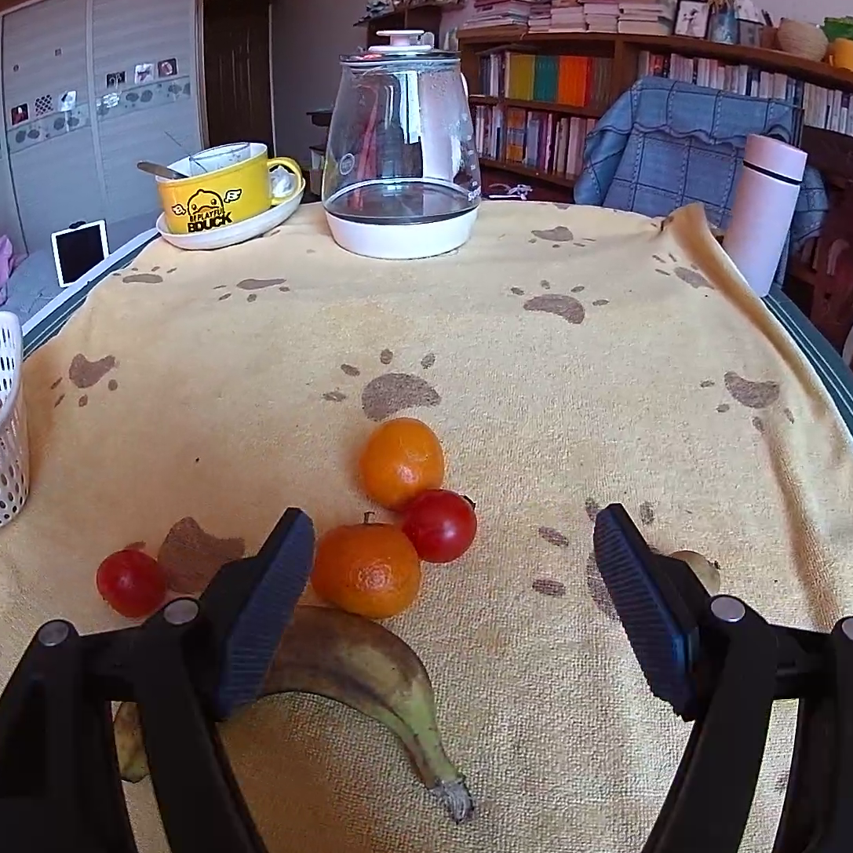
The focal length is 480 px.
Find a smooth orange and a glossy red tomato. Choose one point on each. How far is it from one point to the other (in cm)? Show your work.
Smooth orange: at (403, 462), depth ≈ 19.5 cm
Glossy red tomato: at (439, 522), depth ≈ 17.9 cm
Difference across the image ≈ 2.5 cm
Depth difference = 19.5 - 17.9 = 1.6 cm
Total distance = √(difference across the image² + depth difference²) = √(2.5² + 1.6²) = 3.0 cm
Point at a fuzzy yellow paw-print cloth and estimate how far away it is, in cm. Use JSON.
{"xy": [582, 355], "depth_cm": 30.5}
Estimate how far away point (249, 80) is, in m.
4.178
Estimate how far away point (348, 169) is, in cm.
39.5
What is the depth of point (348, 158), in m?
0.391
